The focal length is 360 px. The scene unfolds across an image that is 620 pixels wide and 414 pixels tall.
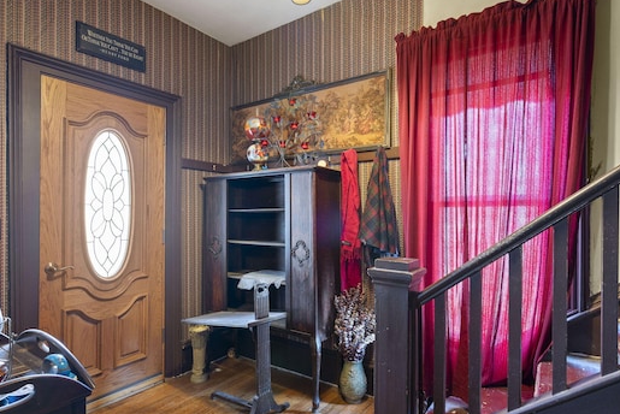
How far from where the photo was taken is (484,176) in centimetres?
227

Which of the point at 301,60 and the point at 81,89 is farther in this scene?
the point at 301,60

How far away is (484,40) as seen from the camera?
2.29m

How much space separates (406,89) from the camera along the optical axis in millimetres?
2531

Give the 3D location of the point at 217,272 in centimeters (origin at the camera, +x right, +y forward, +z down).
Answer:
(-81, 304, 57)

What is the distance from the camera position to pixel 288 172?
8.67 feet

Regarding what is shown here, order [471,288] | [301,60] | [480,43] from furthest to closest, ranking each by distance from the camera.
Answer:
[301,60]
[480,43]
[471,288]

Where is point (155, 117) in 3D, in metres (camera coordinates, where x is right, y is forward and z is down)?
(-1.27, 2.90, -0.73)

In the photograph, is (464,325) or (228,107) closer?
(464,325)

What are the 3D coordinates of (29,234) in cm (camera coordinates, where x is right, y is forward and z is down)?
(-175, 213, 17)

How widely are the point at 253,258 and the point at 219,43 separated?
6.95 feet

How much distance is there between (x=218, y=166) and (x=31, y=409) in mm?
2616

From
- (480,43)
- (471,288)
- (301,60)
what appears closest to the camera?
(471,288)

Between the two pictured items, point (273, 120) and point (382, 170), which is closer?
point (382, 170)

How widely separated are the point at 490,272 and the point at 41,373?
2279 millimetres

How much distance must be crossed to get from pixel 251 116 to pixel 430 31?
1.72 m

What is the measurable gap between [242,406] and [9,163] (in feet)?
7.08

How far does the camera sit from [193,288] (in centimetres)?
316

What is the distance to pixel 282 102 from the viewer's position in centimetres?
327

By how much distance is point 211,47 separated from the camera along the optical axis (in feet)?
11.3

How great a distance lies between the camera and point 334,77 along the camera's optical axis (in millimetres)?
3000

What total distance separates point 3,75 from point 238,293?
2296 mm

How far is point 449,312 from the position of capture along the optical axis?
2334mm
